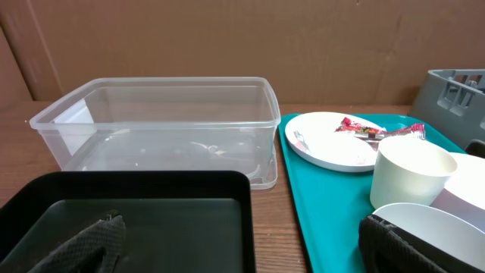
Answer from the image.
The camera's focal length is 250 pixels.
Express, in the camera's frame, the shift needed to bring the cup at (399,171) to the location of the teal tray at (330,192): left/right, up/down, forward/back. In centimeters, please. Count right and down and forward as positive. -4.3, 4.1, 8.3
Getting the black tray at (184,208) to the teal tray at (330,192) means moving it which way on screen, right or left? right
